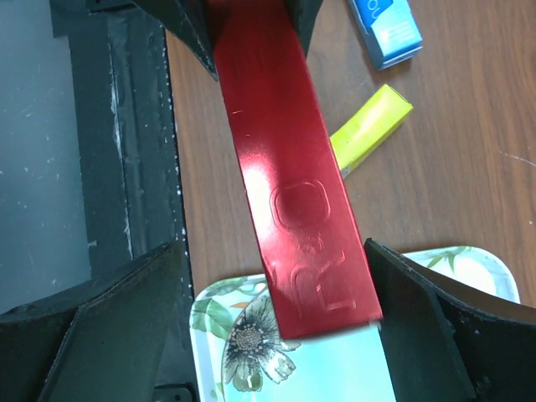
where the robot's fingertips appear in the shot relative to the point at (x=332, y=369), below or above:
above
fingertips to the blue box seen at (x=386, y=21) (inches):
10.1
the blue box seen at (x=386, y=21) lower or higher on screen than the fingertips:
higher
